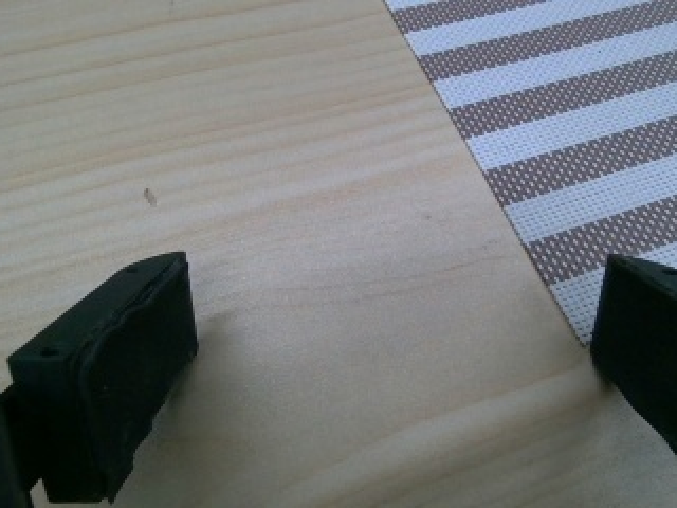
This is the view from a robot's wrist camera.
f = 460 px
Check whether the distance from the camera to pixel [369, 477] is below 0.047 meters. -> no
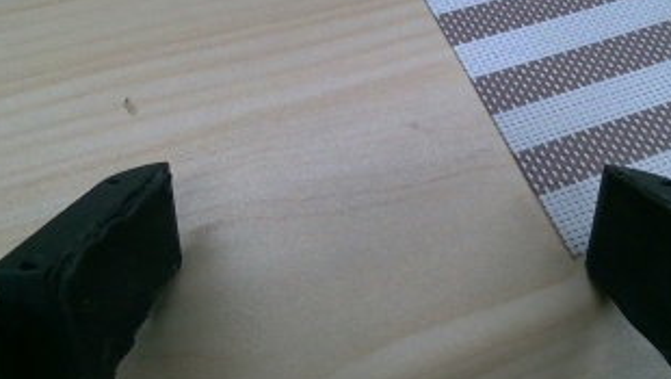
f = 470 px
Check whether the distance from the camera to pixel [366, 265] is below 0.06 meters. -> no
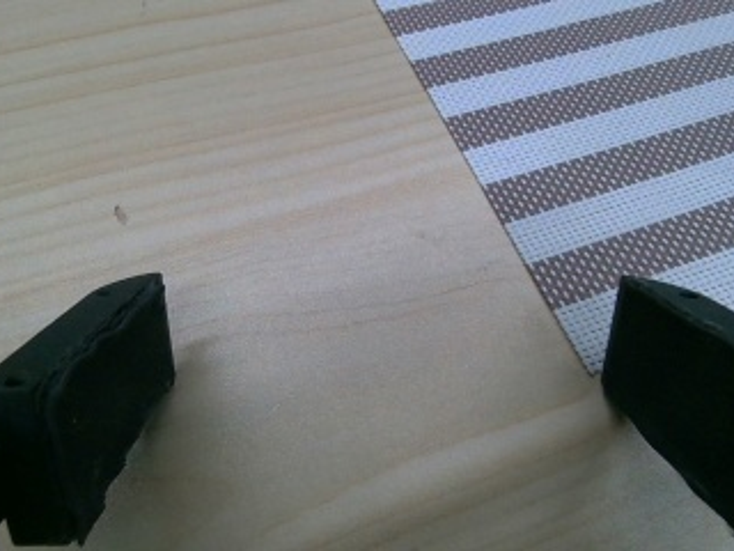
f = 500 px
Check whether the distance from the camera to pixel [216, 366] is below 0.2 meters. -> yes
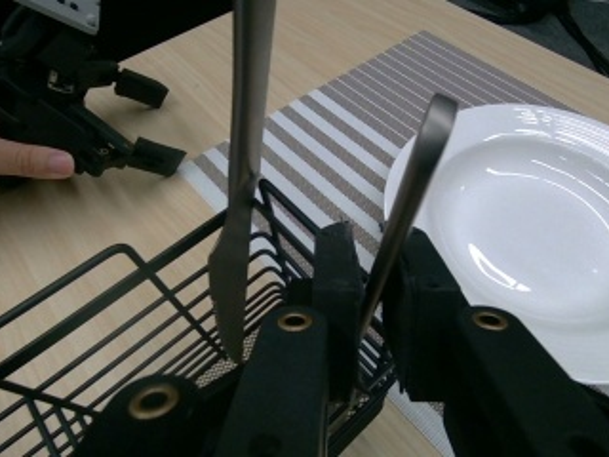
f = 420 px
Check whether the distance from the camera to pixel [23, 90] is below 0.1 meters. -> no
